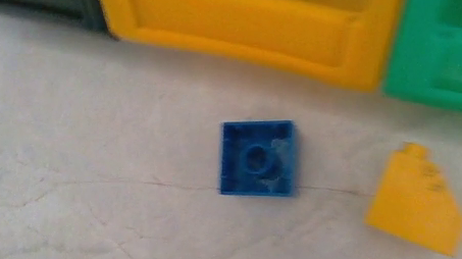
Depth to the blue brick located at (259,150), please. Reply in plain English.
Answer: The blue brick located at (259,150) is at a depth of 17.3 centimetres.
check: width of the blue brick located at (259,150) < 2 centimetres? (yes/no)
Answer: No.
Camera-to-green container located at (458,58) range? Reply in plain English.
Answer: The green container located at (458,58) lies at roughly 12.8 centimetres from the camera.
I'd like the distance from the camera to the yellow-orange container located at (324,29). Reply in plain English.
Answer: The distance between the lens and the yellow-orange container located at (324,29) is 14.2 centimetres.
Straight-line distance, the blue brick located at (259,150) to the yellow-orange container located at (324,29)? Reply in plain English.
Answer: The yellow-orange container located at (324,29) lies at a distance from the blue brick located at (259,150) of about 5.6 centimetres.
